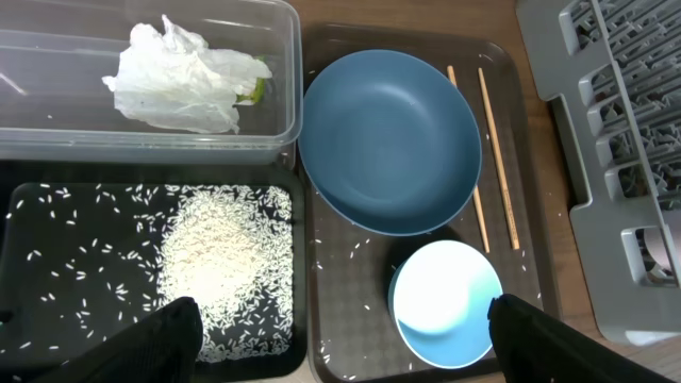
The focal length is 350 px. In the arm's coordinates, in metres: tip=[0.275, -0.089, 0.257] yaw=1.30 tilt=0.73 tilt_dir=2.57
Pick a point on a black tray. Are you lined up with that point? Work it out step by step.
Black tray: at (38, 329)
Going straight down, the gripper lands at: (272, 286)
Gap right in the picture ~ -0.190 m
Gap up in the picture ~ -0.036 m
Picture right, in the arm's axes = (cos(yaw), sin(yaw)) = (cos(1.30), sin(1.30)) = (0.267, 0.964)
Picture up, in the arm's axes = (-sin(yaw), cos(yaw)) = (-0.964, 0.267)
Move = gap right * picture right + gap up * picture up = -0.190 * (0.267, 0.964) + (-0.036) * (-0.964, 0.267) = (-0.016, -0.193) m
New position = tip + move = (0.275, -0.089) + (-0.016, -0.193) = (0.259, -0.282) m
Length of the move = sqrt((-0.016)**2 + (-0.193)**2) = 0.194 m
Lined up (within 0.02 m)? 0.194 >= 0.02, so no
